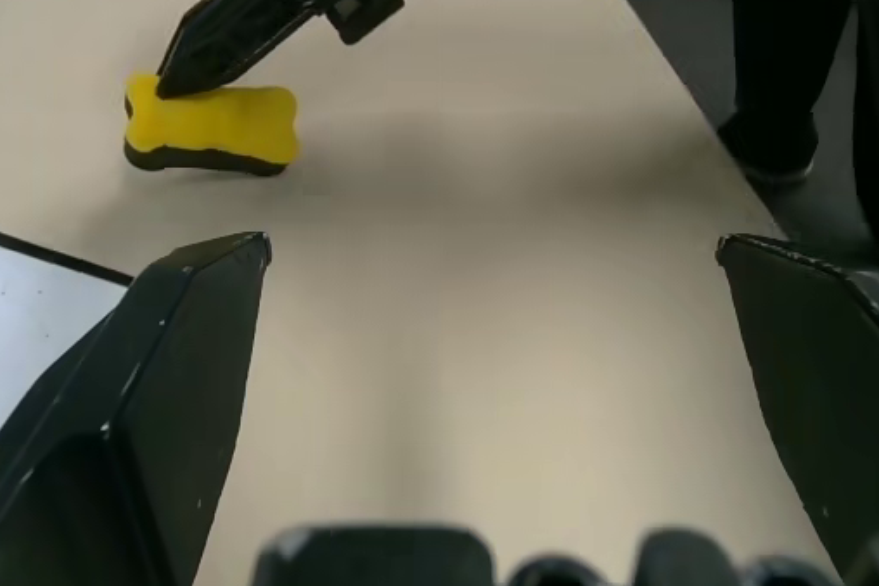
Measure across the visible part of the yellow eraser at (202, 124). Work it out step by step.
Real size: about 6.3 cm
Edges: (128, 121), (292, 129)
Apparent size = sqrt((292 - 128)^2 + (129 - 121)^2) = 164 px
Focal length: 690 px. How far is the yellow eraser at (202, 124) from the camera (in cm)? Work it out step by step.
Depth = focal length * real size / apparent size = 690 * 6.3 / 164 = 26.5 cm
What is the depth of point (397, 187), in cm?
28.2
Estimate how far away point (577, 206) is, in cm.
26.8
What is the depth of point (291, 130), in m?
0.287
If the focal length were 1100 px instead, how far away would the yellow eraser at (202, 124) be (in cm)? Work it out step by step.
Depth = focal length * real size / apparent size = 1100 * 6.3 / 164 = 42.3 cm
